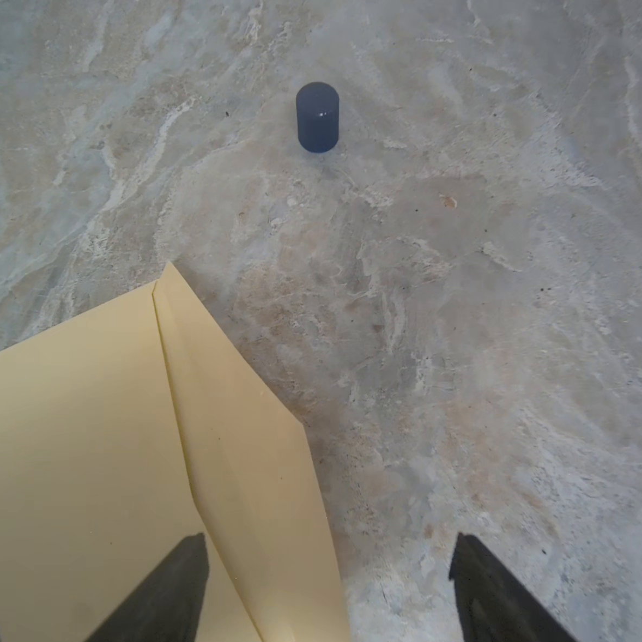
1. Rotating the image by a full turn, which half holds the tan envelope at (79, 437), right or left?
Left.
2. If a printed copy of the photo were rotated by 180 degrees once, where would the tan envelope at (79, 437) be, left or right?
Right.
